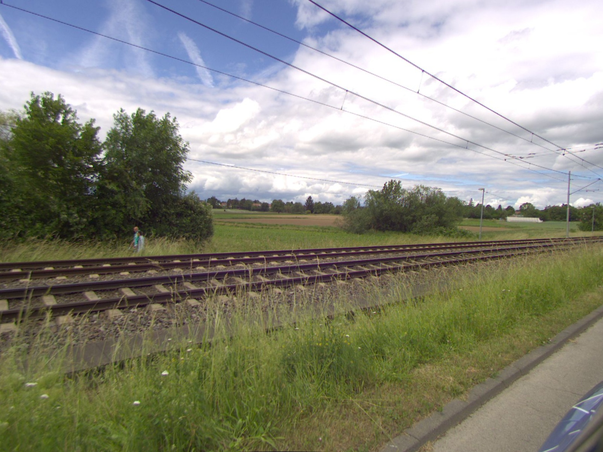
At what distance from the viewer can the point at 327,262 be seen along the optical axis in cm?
1126

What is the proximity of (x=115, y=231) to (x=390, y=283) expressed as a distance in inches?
601

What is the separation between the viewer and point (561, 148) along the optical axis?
950 inches

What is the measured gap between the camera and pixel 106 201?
18.2 m

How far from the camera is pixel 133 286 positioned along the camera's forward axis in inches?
290

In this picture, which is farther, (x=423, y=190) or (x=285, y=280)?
(x=423, y=190)

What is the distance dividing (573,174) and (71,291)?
59777mm

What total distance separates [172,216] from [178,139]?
415 centimetres

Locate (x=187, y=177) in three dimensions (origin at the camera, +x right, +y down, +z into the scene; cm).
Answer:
(-643, -262, 2079)

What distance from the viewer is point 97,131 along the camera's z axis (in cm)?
1869

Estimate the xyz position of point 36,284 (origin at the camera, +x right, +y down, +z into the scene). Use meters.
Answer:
(-5.09, 1.09, 6.98)

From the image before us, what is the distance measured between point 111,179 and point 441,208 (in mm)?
57164

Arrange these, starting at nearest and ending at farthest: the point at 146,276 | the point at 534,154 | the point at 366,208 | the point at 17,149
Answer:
the point at 146,276
the point at 17,149
the point at 534,154
the point at 366,208

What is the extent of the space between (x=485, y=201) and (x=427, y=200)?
30755 millimetres

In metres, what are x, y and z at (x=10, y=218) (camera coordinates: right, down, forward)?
(-12.53, -0.31, 15.55)

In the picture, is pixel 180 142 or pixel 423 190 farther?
pixel 423 190

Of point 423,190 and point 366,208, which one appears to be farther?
point 366,208

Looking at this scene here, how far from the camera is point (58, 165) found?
1743 centimetres

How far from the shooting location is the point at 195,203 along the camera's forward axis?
22.2 meters

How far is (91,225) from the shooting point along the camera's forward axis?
59.1ft

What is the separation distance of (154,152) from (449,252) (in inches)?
637

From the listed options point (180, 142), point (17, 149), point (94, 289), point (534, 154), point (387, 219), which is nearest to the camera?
point (94, 289)

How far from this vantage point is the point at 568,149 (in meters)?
23.9
